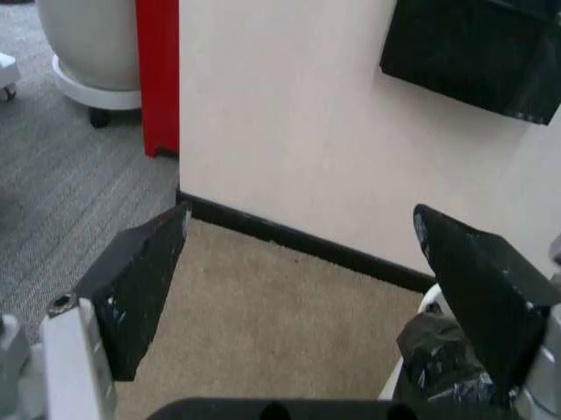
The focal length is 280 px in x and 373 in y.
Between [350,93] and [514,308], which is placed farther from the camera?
[350,93]

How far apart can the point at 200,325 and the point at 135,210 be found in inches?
12.31

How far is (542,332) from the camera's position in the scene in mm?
71

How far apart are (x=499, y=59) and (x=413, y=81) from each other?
13.0cm

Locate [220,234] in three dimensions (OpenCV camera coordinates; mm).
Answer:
(-158, 44, 756)

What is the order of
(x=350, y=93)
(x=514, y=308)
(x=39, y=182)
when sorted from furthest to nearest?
1. (x=39, y=182)
2. (x=350, y=93)
3. (x=514, y=308)

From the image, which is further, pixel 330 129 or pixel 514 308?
pixel 330 129

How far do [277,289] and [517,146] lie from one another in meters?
0.55

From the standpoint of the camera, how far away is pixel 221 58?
569 mm

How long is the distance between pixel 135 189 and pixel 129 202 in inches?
1.82

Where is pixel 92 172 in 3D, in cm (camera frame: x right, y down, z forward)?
(-51.9, -8.2, 77.7)

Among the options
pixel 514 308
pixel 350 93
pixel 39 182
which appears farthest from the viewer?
pixel 39 182

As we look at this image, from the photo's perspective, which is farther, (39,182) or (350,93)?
(39,182)

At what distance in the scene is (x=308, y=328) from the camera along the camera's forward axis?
0.65 m

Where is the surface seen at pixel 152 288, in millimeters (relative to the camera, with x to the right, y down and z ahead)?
(-42, 19, 93)

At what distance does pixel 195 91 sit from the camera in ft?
2.00

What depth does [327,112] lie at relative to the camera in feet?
1.94

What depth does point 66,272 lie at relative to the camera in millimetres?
580

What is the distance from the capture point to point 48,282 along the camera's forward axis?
1.833 ft

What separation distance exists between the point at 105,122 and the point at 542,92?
3.661 feet

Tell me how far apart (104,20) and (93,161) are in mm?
291

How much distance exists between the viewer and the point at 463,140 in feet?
1.88

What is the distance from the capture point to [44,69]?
3.408ft
